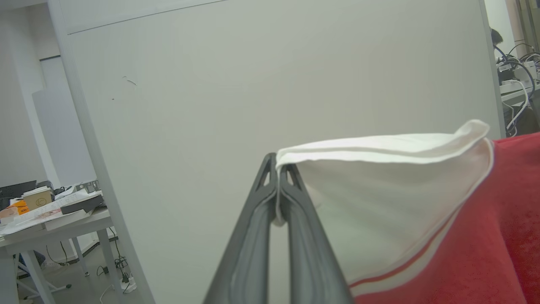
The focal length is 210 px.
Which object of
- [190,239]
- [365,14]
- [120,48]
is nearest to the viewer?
[120,48]

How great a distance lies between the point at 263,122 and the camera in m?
0.389

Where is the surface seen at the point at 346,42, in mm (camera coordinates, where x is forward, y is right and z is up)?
(379, 144, 190)

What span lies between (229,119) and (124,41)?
21.4cm

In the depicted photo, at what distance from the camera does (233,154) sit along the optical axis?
0.406m

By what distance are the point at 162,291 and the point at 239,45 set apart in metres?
0.584

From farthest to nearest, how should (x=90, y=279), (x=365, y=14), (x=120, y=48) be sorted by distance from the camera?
(x=90, y=279) > (x=365, y=14) > (x=120, y=48)

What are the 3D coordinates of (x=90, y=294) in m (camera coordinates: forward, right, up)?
(1.508, -1.391, -1.170)

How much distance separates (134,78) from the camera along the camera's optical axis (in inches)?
13.59

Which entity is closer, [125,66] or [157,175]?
[125,66]

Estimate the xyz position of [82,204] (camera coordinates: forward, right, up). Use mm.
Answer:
(551, -517, -166)

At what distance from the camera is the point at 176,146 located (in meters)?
0.375

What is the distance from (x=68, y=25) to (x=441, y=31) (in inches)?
27.67

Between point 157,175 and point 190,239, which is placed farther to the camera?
point 190,239

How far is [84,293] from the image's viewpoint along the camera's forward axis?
5.029 ft

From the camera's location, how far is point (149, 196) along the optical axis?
0.402 m

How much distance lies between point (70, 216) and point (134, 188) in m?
0.350

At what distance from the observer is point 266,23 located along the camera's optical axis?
0.349 metres

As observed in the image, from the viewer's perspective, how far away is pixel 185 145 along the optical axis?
0.378 metres

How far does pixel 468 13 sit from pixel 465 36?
52 millimetres

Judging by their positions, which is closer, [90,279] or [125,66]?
[125,66]

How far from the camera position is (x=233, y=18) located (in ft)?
1.128

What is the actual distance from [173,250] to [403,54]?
0.666 metres
